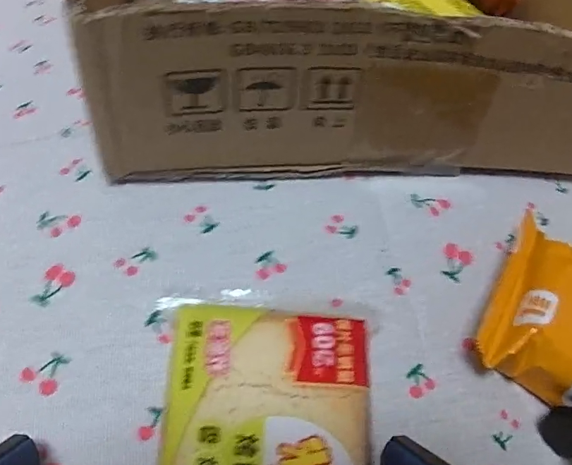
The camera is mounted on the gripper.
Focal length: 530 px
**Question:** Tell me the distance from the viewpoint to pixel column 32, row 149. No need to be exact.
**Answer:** 0.22 metres

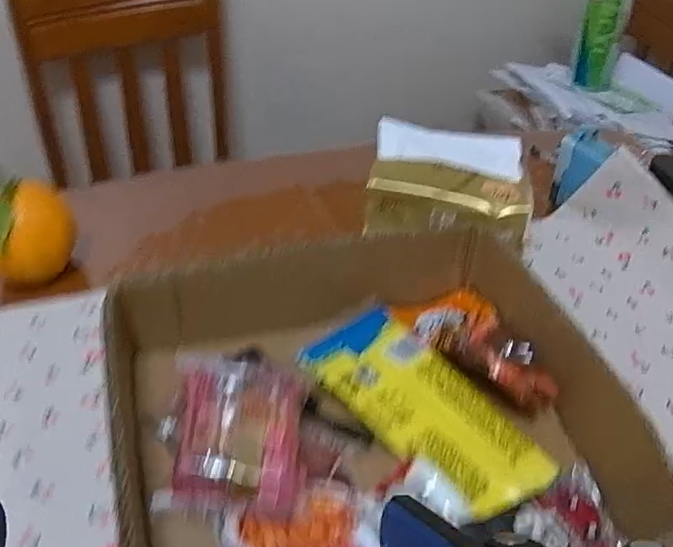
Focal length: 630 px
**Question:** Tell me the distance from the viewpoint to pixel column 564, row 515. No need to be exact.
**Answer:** 0.28 metres

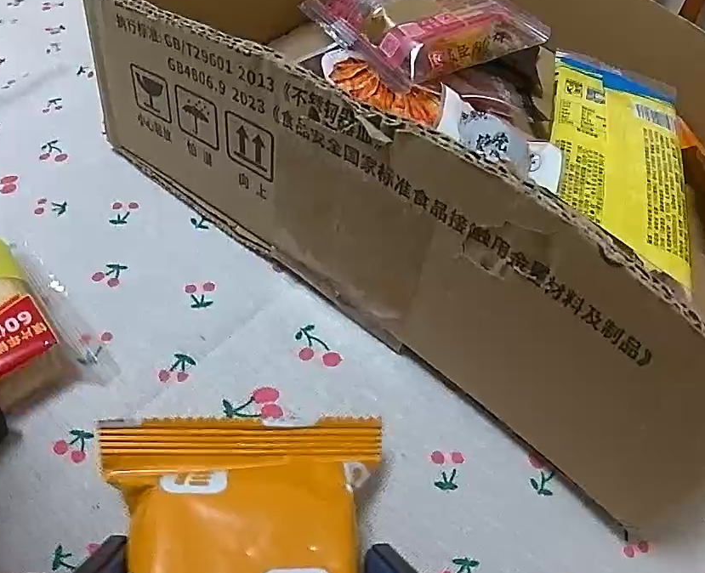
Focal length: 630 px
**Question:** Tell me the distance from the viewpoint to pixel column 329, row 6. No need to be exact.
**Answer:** 0.29 metres

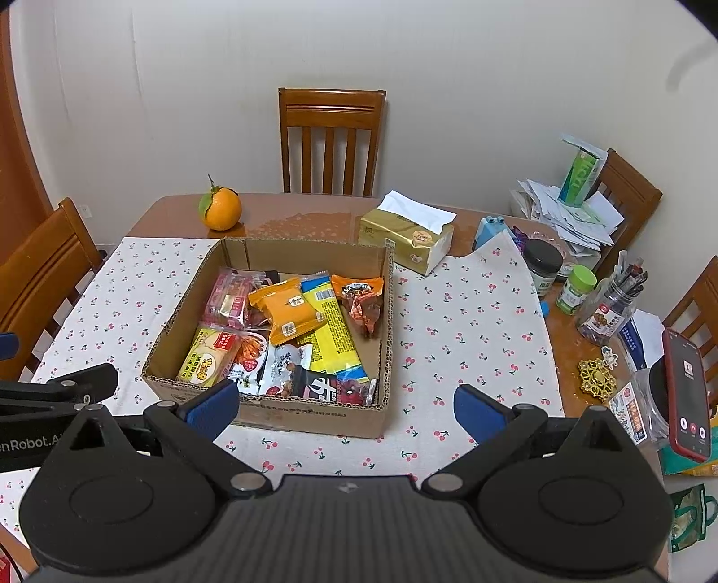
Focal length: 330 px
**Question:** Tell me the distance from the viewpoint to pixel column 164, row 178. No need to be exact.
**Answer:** 1.35 metres

